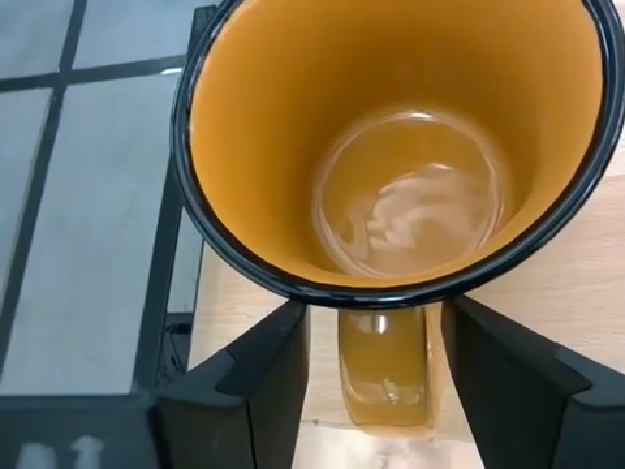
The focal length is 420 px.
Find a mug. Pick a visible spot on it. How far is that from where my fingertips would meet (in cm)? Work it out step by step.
Where the fingertips would meet: pixel (373, 312), depth ~ 11.0 cm
Mug: pixel (396, 125), depth ~ 14.5 cm
Forward = object depth - fingertip depth = 14.5 - 11.0 = 3.5 cm
Right of the fingertips ~ 1.1 cm
Down from the fingertips ~ -5.8 cm
Total distance = sqrt(forward**2 + right**2 + down**2) = sqrt(3.5**2 + 1.1**2 + (-5.8)**2) = 6.9 cm
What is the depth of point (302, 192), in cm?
14.4
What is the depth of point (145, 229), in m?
1.298
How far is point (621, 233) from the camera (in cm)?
16.3
